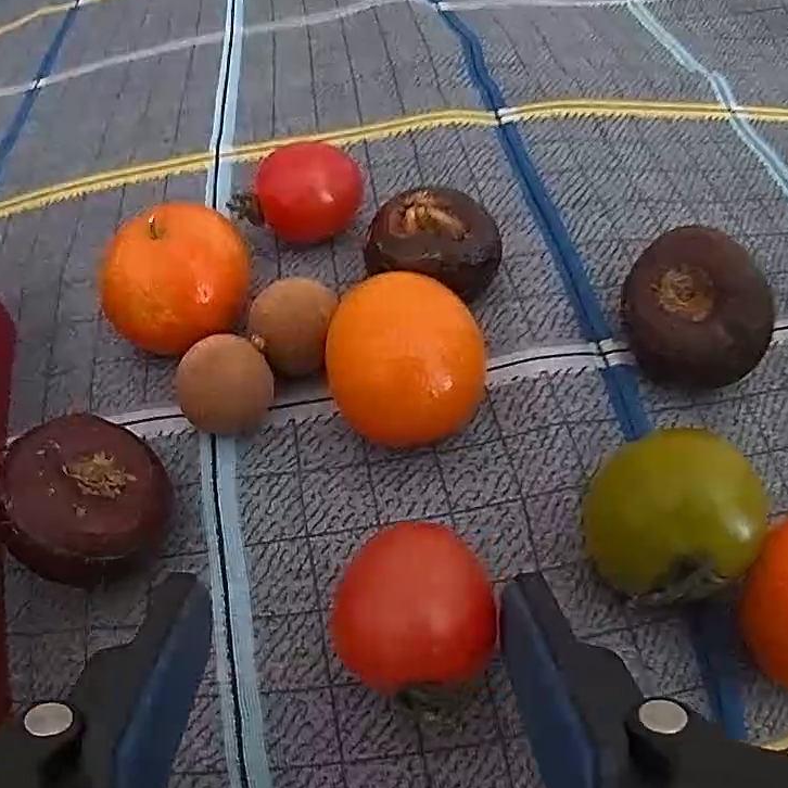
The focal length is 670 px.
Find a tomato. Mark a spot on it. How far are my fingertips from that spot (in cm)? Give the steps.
Where the fingertips would meet: at (356, 592), depth ≈ 13.1 cm
Tomato: at (412, 608), depth ≈ 10.7 cm
Ahead = object depth - fingertip depth = 10.7 - 13.1 = -2.4 cm
Right of the fingertips ≈ 0.9 cm
Down from the fingertips ≈ -0.4 cm
Distance = √(ahead² + right² + down²) = √((-2.4)² + 0.9² + (-0.4)²) = 2.6 cm
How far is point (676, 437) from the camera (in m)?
0.120
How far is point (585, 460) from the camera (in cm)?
15.1
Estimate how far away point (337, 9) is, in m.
0.284
